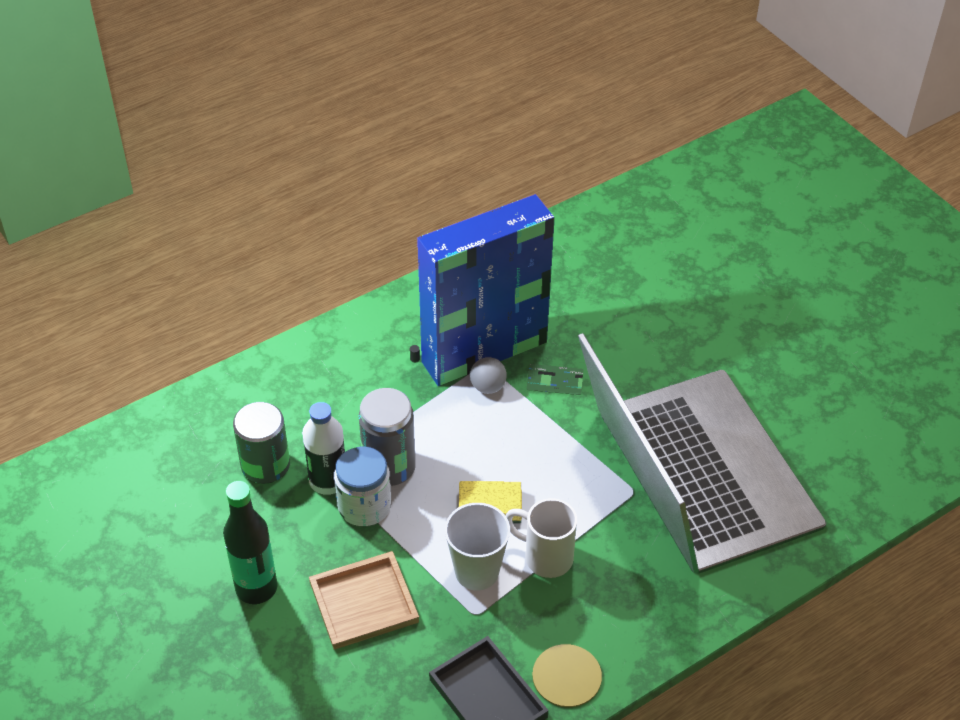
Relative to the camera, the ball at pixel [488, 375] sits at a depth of 234 centimetres.
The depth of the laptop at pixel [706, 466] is 228 centimetres.
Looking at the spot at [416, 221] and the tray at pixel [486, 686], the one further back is the spot at [416, 221].
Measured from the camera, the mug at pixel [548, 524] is 218 centimetres away.
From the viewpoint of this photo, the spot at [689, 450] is 230 centimetres away.
